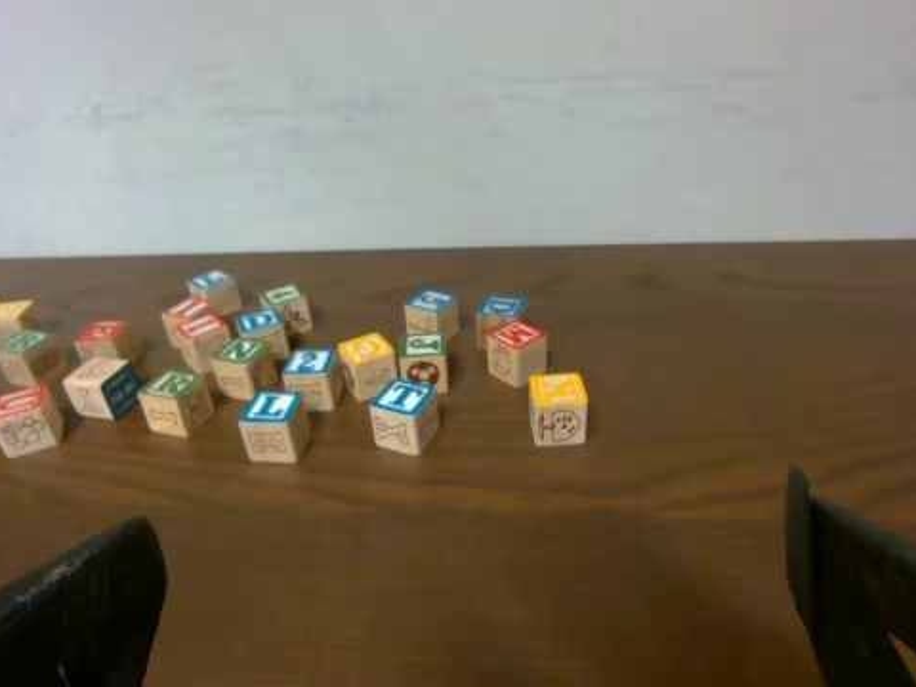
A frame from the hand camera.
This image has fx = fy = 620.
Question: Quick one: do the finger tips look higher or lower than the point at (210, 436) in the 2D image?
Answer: The finger tips are lower in the 2D image.

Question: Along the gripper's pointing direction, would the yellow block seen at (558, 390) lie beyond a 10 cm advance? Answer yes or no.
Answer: Yes

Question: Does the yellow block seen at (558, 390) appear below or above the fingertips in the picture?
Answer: The yellow block seen at (558, 390) appears above the fingertips in the picture.

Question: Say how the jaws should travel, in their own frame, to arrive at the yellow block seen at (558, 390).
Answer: Move 5.5 cm to the right, 10.5 cm down and 24.5 cm forward.

